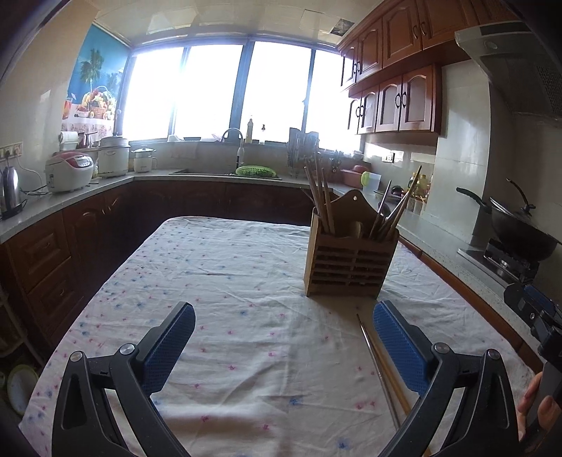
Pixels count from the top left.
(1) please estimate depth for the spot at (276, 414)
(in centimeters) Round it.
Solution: ~16 cm
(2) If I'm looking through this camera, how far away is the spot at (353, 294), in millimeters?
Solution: ~379 mm
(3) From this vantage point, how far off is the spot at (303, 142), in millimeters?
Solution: ~1621 mm
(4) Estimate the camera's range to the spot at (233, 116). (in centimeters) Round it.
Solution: ~179 cm
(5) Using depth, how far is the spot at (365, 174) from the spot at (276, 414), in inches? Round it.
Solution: ~59 in
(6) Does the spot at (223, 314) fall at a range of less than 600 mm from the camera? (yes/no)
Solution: Yes
